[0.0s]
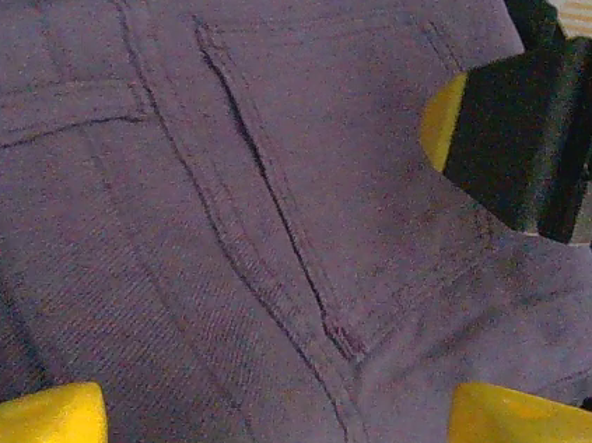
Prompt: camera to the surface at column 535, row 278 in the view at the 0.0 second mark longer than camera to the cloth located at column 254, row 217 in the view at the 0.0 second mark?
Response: Yes

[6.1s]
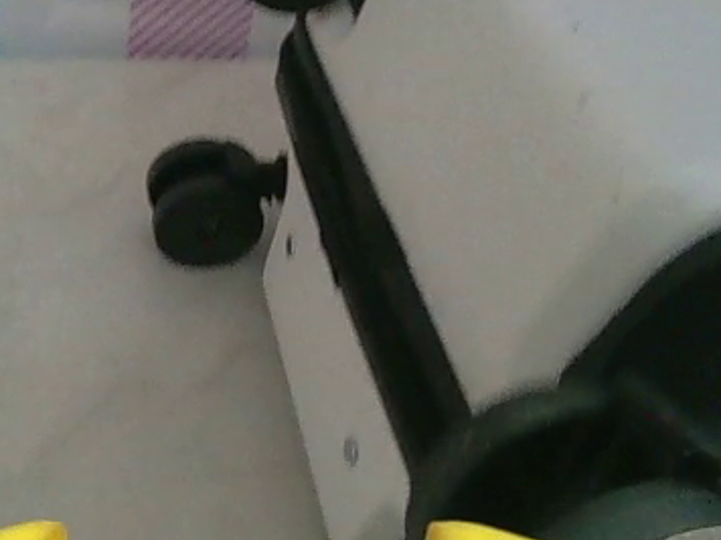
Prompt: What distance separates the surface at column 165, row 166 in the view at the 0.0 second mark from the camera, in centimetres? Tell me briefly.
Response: It's about 15.9 cm away.

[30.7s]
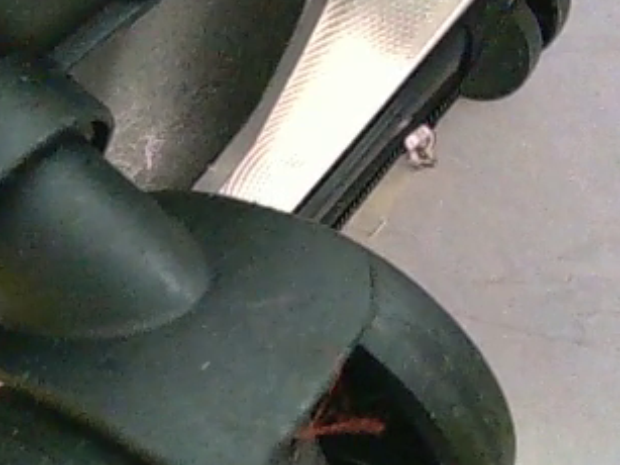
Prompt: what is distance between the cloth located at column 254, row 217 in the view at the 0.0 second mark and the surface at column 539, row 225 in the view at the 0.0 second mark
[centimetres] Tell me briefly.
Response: The distance is about 8.7 cm.

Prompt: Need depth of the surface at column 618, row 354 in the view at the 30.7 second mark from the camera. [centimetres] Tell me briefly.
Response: Close to 36.2 cm.

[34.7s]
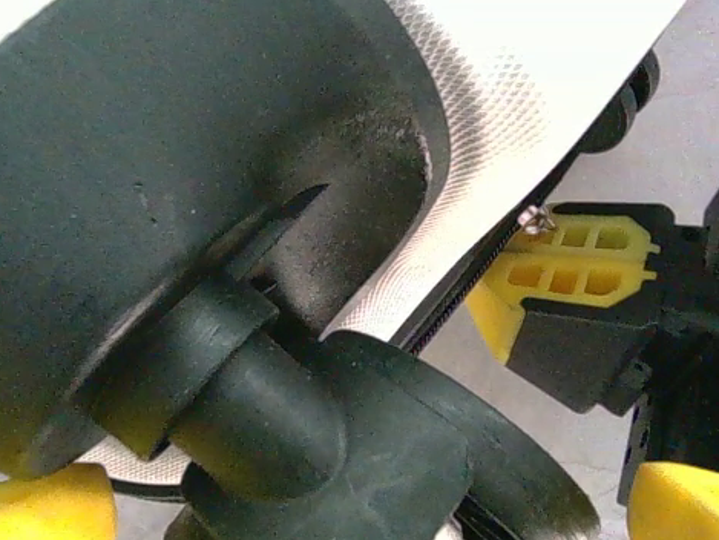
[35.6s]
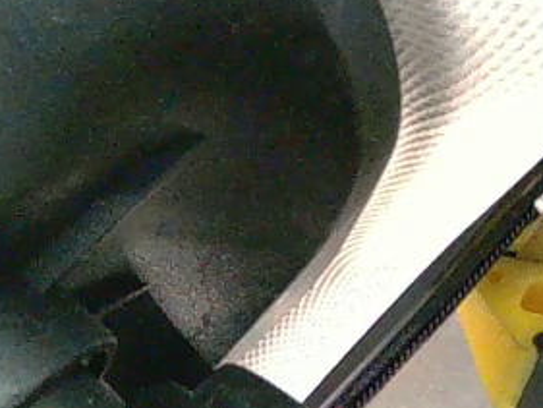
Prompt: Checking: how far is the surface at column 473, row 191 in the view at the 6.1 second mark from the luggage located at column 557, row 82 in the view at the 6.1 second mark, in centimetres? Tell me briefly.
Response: Looks like 4.2 cm.

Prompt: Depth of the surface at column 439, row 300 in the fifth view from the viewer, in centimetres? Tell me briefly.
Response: Its depth is about 15.3 cm.

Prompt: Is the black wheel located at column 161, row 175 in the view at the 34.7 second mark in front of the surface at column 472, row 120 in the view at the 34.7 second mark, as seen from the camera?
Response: Yes

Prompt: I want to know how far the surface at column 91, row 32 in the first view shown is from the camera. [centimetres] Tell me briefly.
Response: I'd estimate 15.5 cm.

